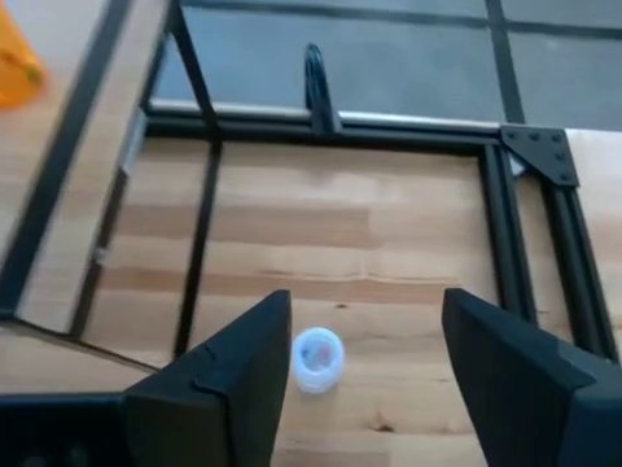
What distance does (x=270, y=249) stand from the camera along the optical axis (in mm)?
345

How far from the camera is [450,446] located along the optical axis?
281 mm

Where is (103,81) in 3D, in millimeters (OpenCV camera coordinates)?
(-107, -79, 222)

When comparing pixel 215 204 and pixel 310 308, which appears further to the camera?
pixel 215 204

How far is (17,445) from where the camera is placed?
3.7cm

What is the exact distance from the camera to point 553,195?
0.350 m

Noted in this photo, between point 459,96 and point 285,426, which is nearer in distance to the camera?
point 285,426

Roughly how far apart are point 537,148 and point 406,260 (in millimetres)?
162

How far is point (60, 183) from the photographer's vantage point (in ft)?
0.625

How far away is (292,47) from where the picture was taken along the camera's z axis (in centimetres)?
159.4

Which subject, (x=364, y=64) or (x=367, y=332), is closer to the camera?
(x=367, y=332)

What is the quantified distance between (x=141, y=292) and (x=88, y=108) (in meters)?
0.159

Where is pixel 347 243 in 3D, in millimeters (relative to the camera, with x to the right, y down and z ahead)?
(31, 8, 348)

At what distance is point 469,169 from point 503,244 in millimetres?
87

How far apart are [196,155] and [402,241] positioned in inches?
7.86

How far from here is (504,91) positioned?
1.514m

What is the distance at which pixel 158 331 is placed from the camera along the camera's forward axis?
316 millimetres

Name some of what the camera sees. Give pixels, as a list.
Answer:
- small clear bottle (318, 358)
